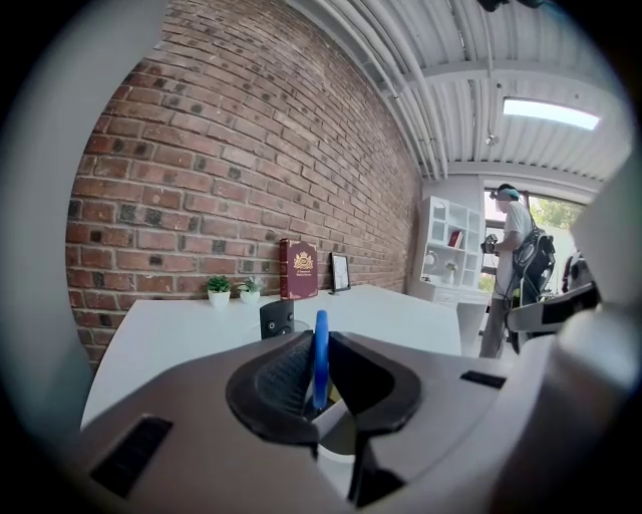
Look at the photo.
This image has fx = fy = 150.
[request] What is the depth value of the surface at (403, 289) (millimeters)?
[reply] 2210 millimeters
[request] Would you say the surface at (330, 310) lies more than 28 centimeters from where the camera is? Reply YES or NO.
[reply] YES
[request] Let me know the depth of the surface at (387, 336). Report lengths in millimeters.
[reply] 380 millimeters
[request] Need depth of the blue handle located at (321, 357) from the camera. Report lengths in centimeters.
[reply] 8.8 centimeters
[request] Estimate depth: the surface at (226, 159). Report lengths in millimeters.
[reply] 386 millimeters
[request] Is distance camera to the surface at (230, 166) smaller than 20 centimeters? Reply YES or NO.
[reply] NO
